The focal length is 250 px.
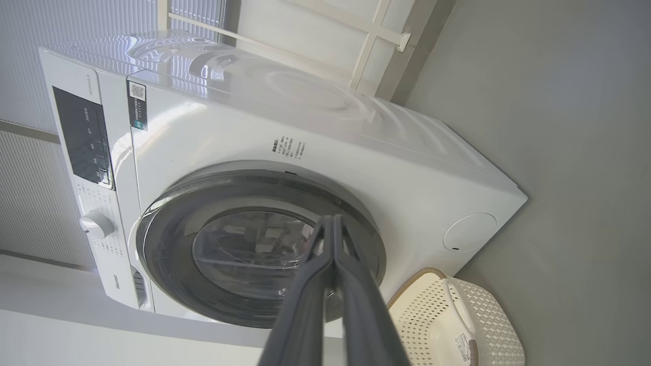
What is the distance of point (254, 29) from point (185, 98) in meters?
0.767

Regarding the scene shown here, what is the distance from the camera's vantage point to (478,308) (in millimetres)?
395

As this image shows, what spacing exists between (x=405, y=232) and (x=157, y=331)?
5.231 feet

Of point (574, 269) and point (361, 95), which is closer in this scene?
point (574, 269)

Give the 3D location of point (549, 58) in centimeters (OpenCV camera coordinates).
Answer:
(44.2, -24.3, 46.8)

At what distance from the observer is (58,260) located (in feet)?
4.596

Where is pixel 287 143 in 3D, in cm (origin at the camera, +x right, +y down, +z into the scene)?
(-5.4, -5.5, 35.2)

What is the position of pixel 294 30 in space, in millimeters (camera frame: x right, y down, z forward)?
(-118, -571, 921)

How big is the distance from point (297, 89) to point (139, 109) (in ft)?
0.885

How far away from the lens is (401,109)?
0.652m

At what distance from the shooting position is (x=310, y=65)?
3.239ft

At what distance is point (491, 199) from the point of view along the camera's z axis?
41.8 centimetres

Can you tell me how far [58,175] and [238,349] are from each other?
51.72 inches

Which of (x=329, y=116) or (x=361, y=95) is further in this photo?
(x=361, y=95)

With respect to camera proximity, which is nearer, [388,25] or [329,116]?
[329,116]

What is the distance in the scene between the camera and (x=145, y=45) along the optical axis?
404 millimetres

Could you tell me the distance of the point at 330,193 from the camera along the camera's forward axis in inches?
14.04

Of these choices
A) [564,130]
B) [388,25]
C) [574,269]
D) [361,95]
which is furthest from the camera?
[388,25]

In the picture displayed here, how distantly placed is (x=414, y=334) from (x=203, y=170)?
0.593 m

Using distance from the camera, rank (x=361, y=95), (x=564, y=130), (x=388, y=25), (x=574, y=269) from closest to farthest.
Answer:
(x=574, y=269)
(x=564, y=130)
(x=361, y=95)
(x=388, y=25)

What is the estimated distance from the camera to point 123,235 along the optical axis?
17.73 inches

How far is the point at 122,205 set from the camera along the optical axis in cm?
41.2

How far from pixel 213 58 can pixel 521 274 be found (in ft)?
2.285
